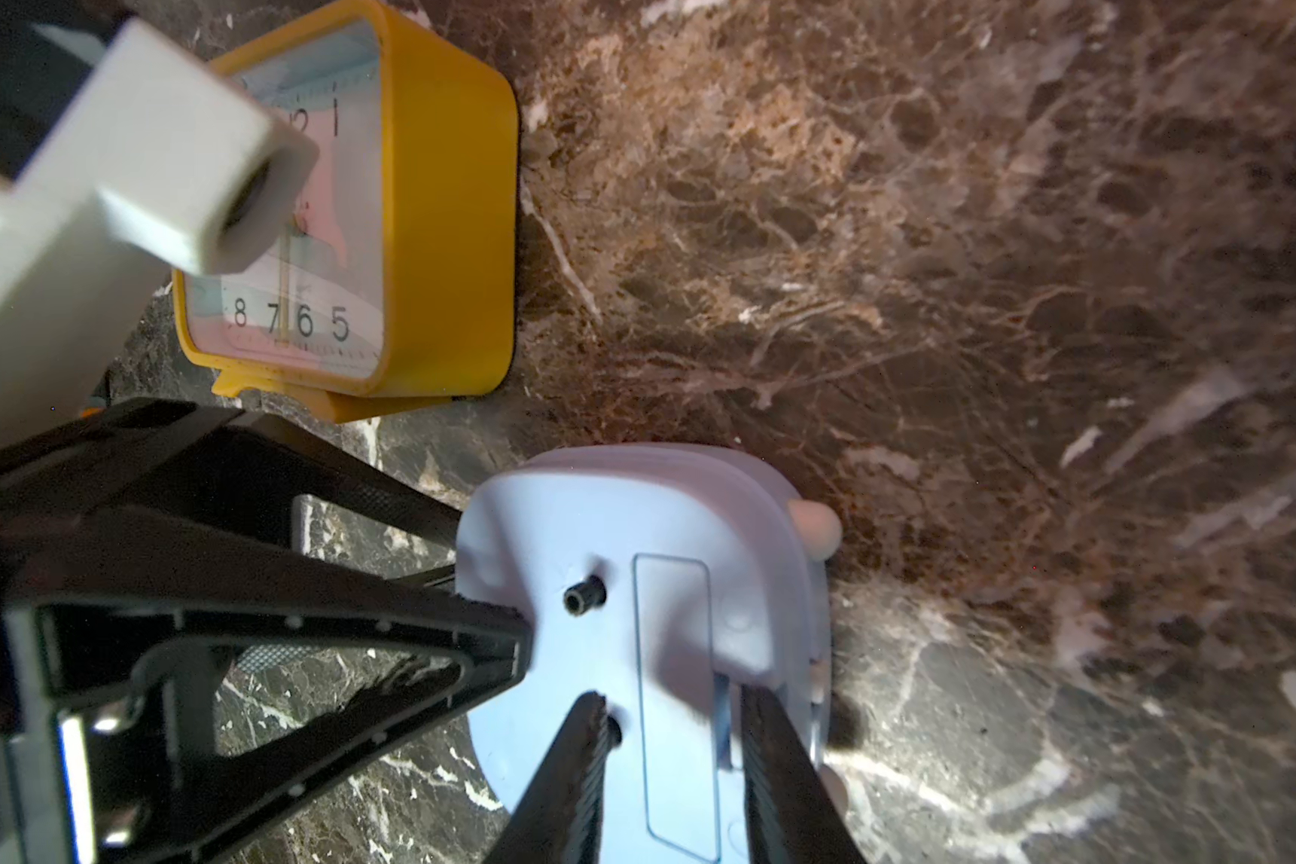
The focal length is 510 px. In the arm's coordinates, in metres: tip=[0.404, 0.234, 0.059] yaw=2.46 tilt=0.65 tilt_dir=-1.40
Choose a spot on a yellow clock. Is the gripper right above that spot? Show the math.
Yellow clock: at (437, 195)
Spot straight below the gripper: (686, 699)
Offset right in the image ~ -0.081 m
Offset up in the image ~ 0.106 m
Image right, in the arm's axes = (cos(yaw), sin(yaw)) = (cos(2.46), sin(2.46)) = (-0.777, 0.630)
Image up, in the arm's axes = (-sin(yaw), cos(yaw)) = (-0.630, -0.777)
Move = offset right * image right + offset up * image up = -0.081 * (-0.777, 0.630) + 0.106 * (-0.630, -0.777) = (-0.004, -0.133) m
New position = tip + move = (0.404, 0.234) + (-0.004, -0.133) = (0.400, 0.101) m
Distance to move = sqrt((-0.004)**2 + (-0.133)**2) = 0.133 m
Lined up (within 0.02 m)? 0.133 >= 0.02, so no
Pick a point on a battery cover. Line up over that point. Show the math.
Battery cover: at (674, 624)
Spot straight below the gripper: (686, 699)
Offset right in the image ~ -0.003 m
Offset up in the image ~ 0.013 m
Image right, in the arm's axes = (cos(yaw), sin(yaw)) = (cos(2.46), sin(2.46)) = (-0.777, 0.630)
Image up, in the arm's axes = (-sin(yaw), cos(yaw)) = (-0.630, -0.777)
Move = offset right * image right + offset up * image up = -0.003 * (-0.777, 0.630) + 0.013 * (-0.630, -0.777) = (-0.006, -0.012) m
New position = tip + move = (0.404, 0.234) + (-0.006, -0.012) = (0.398, 0.222) m
Distance to move = sqrt((-0.006)**2 + (-0.012)**2) = 0.013 m
Already lined up (within 0.02 m)? 0.013 < 0.02, so yes
